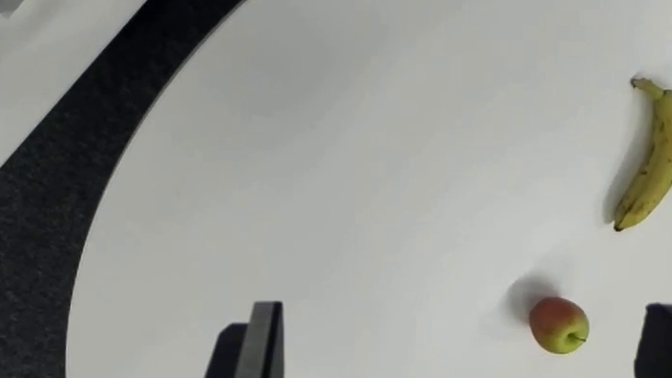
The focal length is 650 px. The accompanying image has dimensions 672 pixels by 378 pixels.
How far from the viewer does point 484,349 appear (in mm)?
844

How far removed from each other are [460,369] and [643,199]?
0.310 m

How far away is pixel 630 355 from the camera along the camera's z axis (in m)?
0.908

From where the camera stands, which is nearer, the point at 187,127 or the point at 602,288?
the point at 187,127

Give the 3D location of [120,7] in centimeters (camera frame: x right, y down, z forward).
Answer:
(-18.5, -15.5, 57.5)

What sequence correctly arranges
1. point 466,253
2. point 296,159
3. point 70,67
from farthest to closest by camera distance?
point 466,253
point 296,159
point 70,67

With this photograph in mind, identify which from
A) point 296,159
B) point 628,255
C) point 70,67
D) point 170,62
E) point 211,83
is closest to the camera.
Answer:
point 70,67

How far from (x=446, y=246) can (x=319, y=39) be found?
28.6 centimetres

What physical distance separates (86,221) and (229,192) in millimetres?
829

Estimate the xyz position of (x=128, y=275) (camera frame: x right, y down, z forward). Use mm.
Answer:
(-221, 92, 690)

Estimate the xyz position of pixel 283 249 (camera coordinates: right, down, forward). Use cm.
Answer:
(-5.8, 6.8, 72.5)

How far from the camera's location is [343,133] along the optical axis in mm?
697

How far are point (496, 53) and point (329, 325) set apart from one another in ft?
1.182

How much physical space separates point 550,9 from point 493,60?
77 millimetres

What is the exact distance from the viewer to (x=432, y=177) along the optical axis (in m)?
0.741

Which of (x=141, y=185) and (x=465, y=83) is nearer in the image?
(x=141, y=185)

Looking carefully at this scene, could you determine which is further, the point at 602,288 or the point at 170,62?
the point at 170,62

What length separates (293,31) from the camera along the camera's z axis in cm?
64.9

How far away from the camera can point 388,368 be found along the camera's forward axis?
0.816 metres

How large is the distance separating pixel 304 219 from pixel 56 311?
96.8cm

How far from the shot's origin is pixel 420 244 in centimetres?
76.5

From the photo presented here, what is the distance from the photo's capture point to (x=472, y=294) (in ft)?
2.652

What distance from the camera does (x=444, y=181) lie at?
0.746 m
